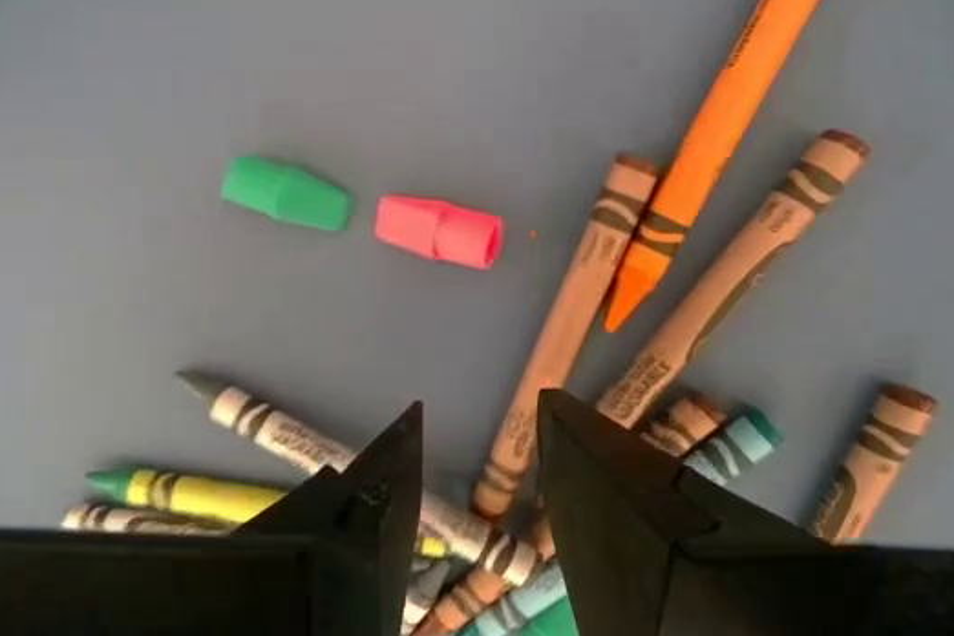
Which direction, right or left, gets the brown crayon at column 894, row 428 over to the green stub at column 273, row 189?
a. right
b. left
b
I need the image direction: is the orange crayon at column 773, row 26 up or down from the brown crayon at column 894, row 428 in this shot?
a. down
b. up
b
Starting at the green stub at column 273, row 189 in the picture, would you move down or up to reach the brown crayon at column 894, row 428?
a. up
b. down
b
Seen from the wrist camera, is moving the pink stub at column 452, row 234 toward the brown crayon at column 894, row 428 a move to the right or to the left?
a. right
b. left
a
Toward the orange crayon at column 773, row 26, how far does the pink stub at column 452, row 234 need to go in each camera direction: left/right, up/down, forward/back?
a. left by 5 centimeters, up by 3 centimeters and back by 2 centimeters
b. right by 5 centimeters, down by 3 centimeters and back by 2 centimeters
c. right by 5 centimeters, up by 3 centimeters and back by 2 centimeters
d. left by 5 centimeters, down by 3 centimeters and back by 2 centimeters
c
